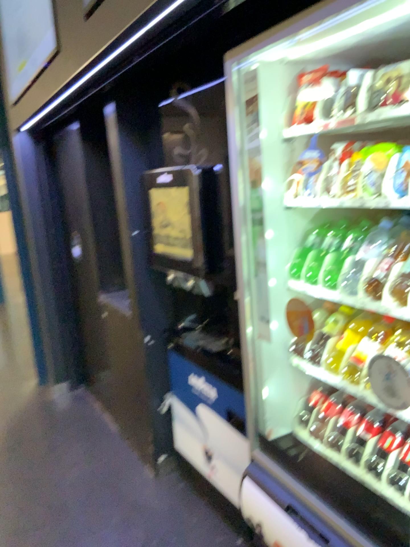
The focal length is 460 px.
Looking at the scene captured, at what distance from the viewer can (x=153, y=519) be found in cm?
206

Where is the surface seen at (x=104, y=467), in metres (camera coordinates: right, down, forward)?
(-0.53, 1.08, 2.47)

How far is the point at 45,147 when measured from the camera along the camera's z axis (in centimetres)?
305

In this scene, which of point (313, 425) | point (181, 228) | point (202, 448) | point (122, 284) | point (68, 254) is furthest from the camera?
point (68, 254)

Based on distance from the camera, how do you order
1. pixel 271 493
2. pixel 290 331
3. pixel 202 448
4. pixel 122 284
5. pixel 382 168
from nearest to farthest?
pixel 382 168 → pixel 290 331 → pixel 271 493 → pixel 202 448 → pixel 122 284

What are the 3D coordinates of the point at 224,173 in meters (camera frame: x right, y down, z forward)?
(0.06, -0.29, 1.42)

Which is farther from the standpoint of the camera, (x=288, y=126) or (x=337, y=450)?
(x=337, y=450)

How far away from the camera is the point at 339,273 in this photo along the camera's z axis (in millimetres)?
1391

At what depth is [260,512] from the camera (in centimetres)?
141

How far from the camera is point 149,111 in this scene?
79.6 inches

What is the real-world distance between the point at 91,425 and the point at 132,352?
1.03m

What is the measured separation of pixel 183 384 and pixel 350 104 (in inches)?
52.9

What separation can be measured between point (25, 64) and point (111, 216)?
0.85 m

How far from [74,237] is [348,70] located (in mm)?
1941

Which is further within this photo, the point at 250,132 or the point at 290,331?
the point at 250,132

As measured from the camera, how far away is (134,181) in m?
2.06

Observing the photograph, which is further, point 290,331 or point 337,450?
point 337,450

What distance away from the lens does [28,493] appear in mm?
2322

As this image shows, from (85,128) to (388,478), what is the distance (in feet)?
7.19

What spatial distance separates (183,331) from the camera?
2199 millimetres

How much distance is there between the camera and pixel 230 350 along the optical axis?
64.3 inches

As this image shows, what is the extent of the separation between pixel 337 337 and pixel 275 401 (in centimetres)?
36

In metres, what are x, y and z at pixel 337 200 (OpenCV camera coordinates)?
(0.37, -0.19, 1.28)
